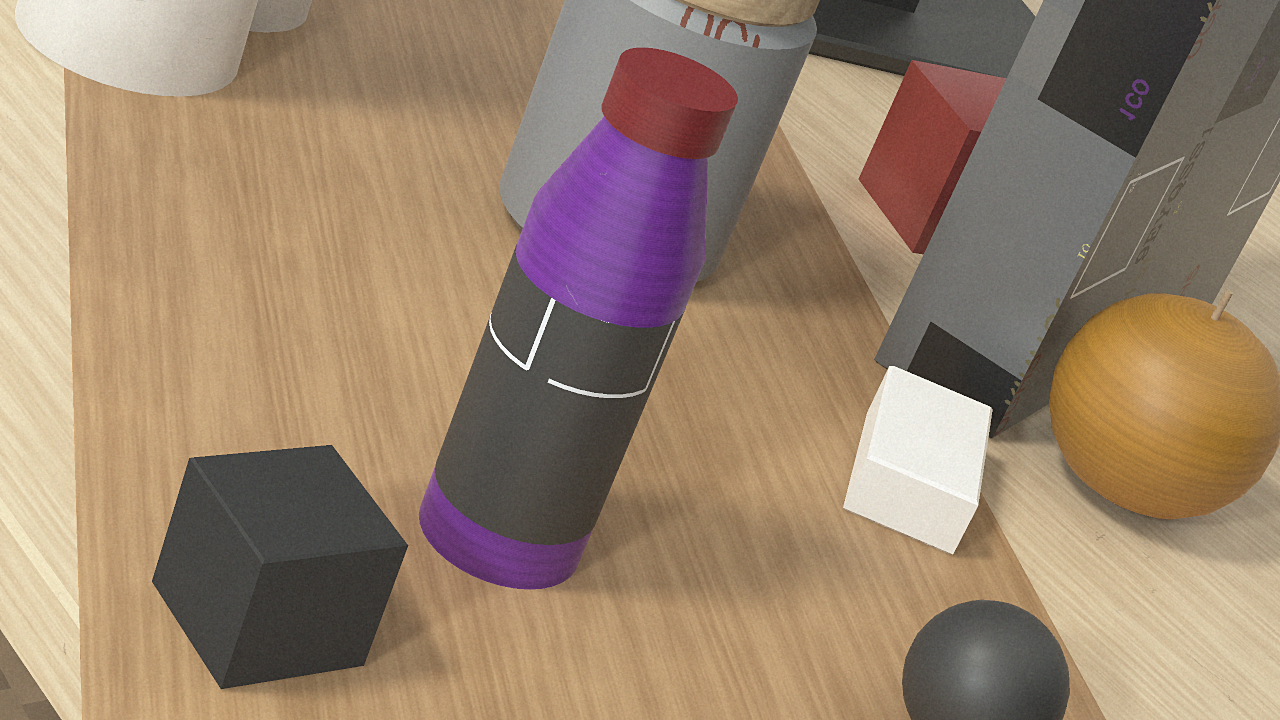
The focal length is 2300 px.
2 cm of clearance, enough for the bottle at [580, 329]? Yes or no?
Answer: No.
Could you tell me whether the block at [920, 460] would fit into a gap 2 cm wide? Yes or no?
Answer: No.
How far off is the cube at [277, 564] from whoever took this picture?
Answer: Maybe 50.7 cm.
Please tell me how long the bottle at [580, 329] is.
Answer: Probably 14.4 cm.
